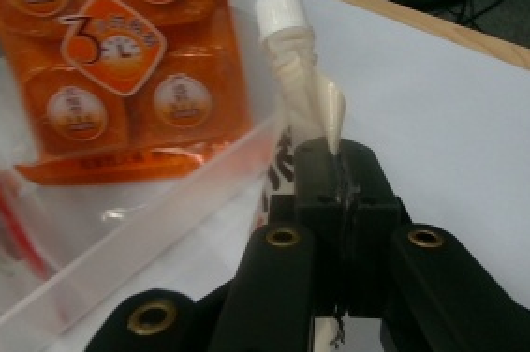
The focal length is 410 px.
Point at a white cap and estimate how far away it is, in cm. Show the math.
Location: (278, 6)
Endpoints: (256, 18), (301, 5)
Span in pixels = √((301 − 256)² + (18 − 5)²) = 47 px
Actual span ≈ 1.3 cm
Depth = focal length × actual span ÷ span in pixels = 410 × 1.3 ÷ 47 = 11.3 cm
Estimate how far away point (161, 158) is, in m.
0.29
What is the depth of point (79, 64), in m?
0.25
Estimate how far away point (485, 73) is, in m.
0.32
